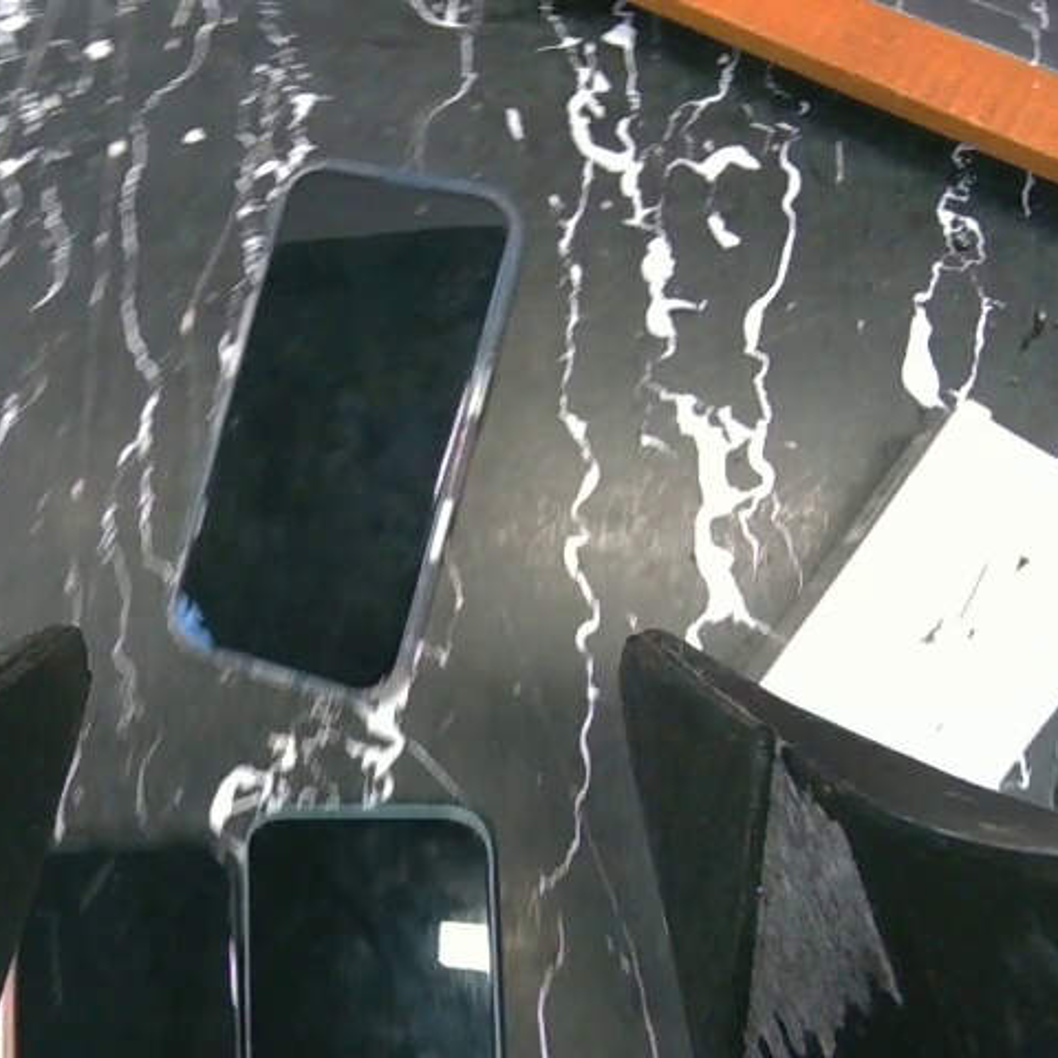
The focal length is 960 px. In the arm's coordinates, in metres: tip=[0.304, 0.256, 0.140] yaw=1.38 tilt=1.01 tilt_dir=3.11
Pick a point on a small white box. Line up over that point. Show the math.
Small white box: at (997, 556)
Spot straight below the gripper: (471, 651)
Error right in the image ≈ 0.126 m
Error up in the image ≈ 0.020 m
Image right, in the arm's axes = (cos(yaw), sin(yaw)) = (cos(1.38), sin(1.38)) = (0.190, 0.982)
Image up, in the arm's axes = (-sin(yaw), cos(yaw)) = (-0.982, 0.190)
Move = error right · image right + error up · image up = 0.126 · (0.190, 0.982) + 0.020 · (-0.982, 0.190) = (0.004, 0.128) m
Goal = tip + move = (0.304, 0.256) + (0.004, 0.128) = (0.308, 0.384) m
Distance to move = √(0.004² + 0.128²) = 0.128 m
Lined up already (within 0.02 m)? 0.128 ≥ 0.02, so no
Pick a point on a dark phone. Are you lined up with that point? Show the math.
Dark phone: at (120, 992)
Spot straight below the gripper: (471, 651)
Error right in the image ≈ -0.105 m
Error up in the image ≈ -0.100 m
Image right, in the arm's axes = (cos(yaw), sin(yaw)) = (cos(1.38), sin(1.38)) = (0.190, 0.982)
Image up, in the arm's axes = (-sin(yaw), cos(yaw)) = (-0.982, 0.190)
Move = error right · image right + error up · image up = -0.105 · (0.190, 0.982) + (-0.100) · (-0.982, 0.190) = (0.078, -0.122) m
Goal = tip + move = (0.304, 0.256) + (0.078, -0.122) = (0.382, 0.134) m
Distance to move = √(0.078² + (-0.122)²) = 0.145 m
Lined up (within 0.02 m)? 0.145 ≥ 0.02, so no
